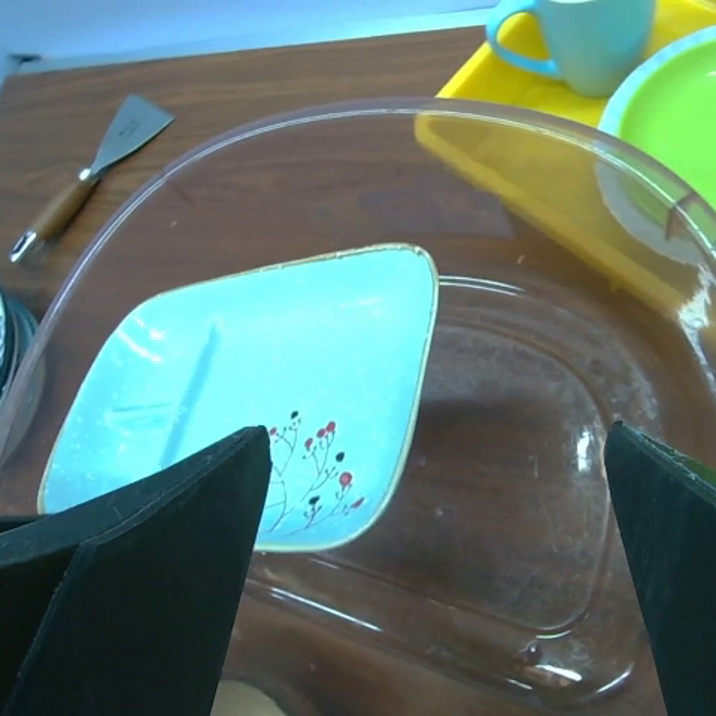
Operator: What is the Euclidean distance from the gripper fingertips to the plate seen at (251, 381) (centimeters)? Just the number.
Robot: 16.2
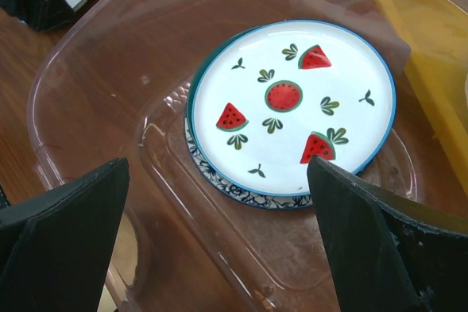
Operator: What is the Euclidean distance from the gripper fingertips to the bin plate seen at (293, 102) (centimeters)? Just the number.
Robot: 19.7
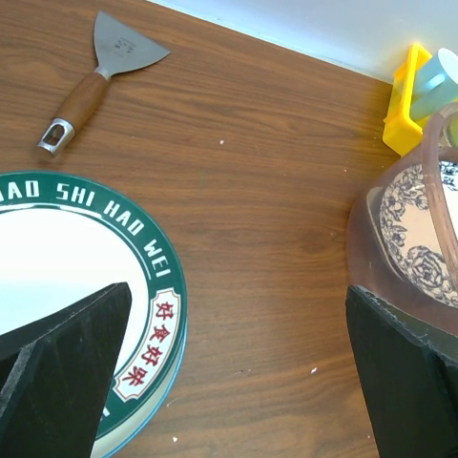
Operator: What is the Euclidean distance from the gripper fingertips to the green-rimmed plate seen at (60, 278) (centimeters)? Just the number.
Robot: 19.2
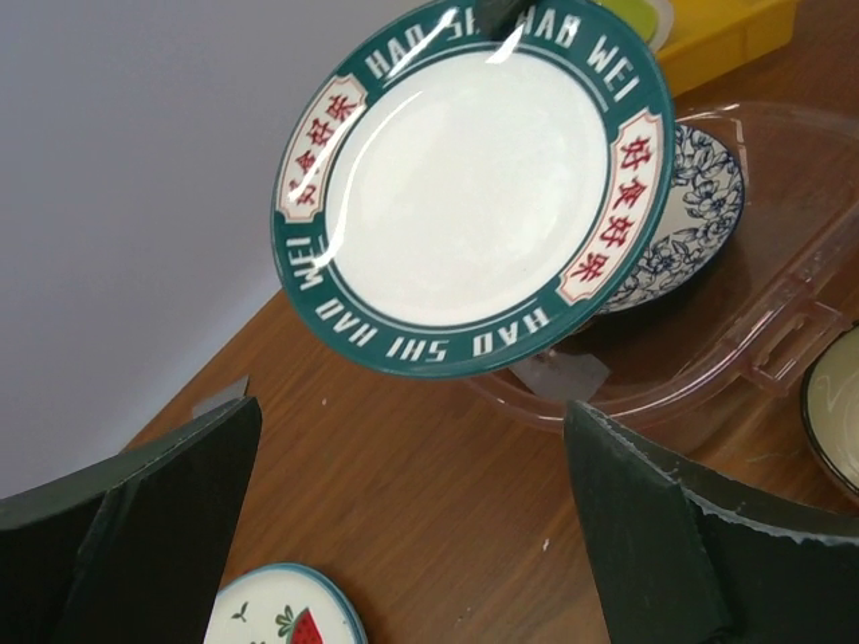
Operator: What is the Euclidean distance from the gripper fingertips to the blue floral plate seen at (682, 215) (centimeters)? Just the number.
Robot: 35.8
